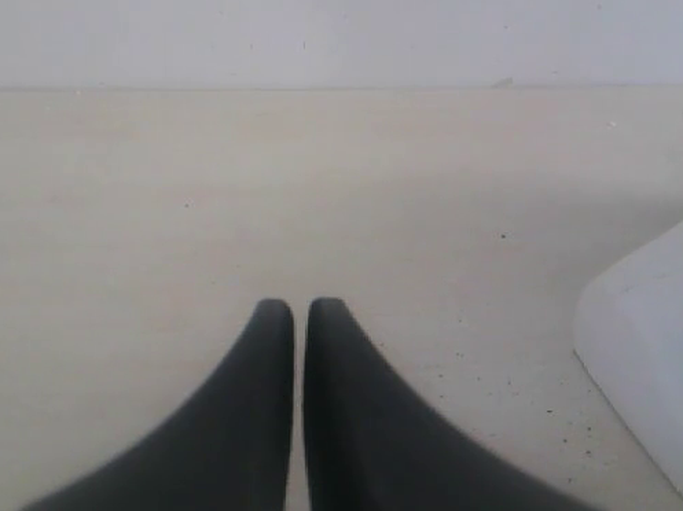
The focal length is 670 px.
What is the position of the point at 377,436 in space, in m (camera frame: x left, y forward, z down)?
(-0.004, 0.074, 0.019)

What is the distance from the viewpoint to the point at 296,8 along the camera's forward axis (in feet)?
2.220

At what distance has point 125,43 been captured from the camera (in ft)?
2.184

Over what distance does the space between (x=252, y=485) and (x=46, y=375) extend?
1.159 feet

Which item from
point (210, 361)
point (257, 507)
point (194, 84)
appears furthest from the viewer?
point (194, 84)

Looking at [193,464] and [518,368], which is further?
[518,368]

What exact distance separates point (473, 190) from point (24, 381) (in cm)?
37.6

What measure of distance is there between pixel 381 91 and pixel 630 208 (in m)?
0.300

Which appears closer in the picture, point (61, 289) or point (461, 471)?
point (461, 471)

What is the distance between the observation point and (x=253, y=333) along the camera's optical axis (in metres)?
0.099

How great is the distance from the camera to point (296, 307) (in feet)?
0.366

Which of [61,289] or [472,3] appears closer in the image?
[61,289]

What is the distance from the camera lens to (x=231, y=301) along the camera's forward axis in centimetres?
43.6

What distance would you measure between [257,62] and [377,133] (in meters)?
0.158

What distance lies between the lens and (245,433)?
0.242 ft

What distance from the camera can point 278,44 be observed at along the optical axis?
698 mm

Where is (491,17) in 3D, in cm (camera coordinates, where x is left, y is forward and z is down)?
(-16.0, 72.3, -25.6)

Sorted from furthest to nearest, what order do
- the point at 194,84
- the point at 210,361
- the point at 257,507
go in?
the point at 194,84 → the point at 210,361 → the point at 257,507

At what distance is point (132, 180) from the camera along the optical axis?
551mm

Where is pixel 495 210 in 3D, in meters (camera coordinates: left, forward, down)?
(-0.124, 0.554, -0.036)

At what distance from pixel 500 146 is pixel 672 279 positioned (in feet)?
1.052

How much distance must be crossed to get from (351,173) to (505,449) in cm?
29.1

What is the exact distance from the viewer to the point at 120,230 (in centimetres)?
49.1
